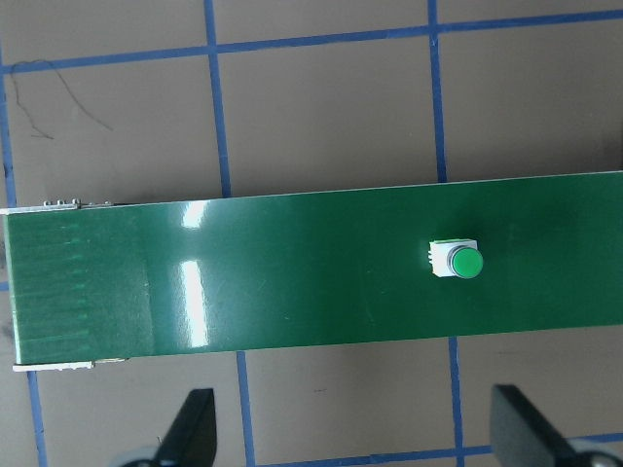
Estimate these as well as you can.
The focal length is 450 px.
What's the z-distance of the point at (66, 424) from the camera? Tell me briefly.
Close to 513 mm.
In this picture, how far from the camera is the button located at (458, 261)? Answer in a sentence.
The camera is 378 mm from the button located at (458, 261).
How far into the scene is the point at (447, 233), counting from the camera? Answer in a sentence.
That's 434 mm.
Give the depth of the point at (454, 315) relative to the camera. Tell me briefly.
Close to 437 mm.
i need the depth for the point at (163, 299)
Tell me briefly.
439 mm or so.
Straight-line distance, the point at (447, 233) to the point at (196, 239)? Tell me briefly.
Just about 243 mm.
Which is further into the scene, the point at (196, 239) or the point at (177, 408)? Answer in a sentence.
The point at (177, 408) is further away.
